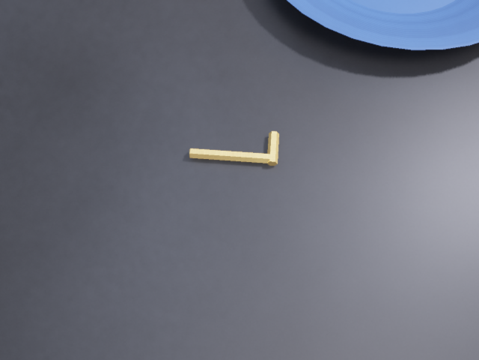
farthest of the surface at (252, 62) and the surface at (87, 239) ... the surface at (252, 62)
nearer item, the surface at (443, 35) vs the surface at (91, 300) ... the surface at (91, 300)
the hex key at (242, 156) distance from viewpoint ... 10.3 inches
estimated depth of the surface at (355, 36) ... 11.1 inches
